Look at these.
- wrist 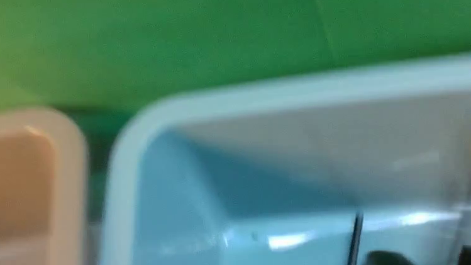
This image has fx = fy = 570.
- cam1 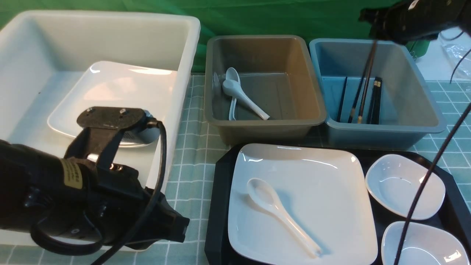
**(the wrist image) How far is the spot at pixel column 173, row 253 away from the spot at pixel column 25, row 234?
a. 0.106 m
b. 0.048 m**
a

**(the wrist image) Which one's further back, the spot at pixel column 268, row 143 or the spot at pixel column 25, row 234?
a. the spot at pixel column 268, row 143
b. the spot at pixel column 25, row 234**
b

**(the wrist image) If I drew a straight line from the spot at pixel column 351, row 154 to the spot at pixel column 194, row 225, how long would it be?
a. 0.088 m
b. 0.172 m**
a

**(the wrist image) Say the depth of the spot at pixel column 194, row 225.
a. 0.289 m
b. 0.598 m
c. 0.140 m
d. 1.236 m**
a

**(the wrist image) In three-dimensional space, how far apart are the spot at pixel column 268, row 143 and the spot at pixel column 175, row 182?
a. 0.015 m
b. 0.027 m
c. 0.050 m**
c

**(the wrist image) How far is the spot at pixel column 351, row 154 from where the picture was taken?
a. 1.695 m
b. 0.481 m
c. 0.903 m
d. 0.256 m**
d

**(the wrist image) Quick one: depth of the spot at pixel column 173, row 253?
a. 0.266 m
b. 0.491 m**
a

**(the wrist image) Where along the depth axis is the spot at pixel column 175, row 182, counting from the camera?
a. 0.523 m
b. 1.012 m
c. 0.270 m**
c

